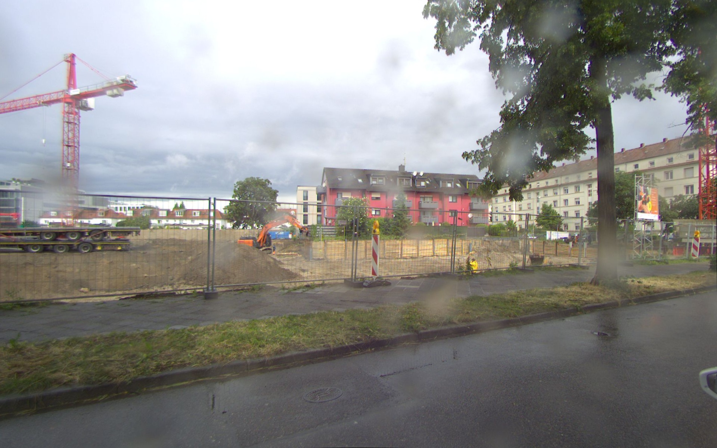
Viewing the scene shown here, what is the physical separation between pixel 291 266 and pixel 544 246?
161 ft

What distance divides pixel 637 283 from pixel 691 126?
7.81 metres

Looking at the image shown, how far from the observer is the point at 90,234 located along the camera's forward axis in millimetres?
27326

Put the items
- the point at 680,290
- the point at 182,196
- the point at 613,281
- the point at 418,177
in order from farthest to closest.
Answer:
the point at 418,177, the point at 680,290, the point at 613,281, the point at 182,196

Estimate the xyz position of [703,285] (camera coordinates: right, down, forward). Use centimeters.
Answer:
(1018, 169, 1094)

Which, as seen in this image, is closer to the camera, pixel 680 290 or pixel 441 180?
pixel 680 290

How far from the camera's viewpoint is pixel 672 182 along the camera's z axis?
68126mm

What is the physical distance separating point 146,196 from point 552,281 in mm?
9990

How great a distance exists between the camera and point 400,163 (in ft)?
253

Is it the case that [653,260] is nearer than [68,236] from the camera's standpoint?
Yes

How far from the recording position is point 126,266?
2646cm

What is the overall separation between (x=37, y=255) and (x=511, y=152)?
29.8 metres

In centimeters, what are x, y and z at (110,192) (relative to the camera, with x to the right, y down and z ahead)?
(-465, -61, 681)

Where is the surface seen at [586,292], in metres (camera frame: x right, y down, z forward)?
(5.19, 1.46, 8.45)

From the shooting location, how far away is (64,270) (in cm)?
2467

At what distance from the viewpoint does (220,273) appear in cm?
2755

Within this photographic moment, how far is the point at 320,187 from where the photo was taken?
233 feet

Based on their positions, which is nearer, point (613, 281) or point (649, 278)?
point (613, 281)

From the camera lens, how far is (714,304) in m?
7.99

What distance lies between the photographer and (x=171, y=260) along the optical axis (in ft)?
92.3

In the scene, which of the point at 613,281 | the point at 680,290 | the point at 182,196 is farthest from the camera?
the point at 680,290

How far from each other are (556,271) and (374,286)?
6686mm

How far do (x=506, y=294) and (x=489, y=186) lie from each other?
10.1 feet
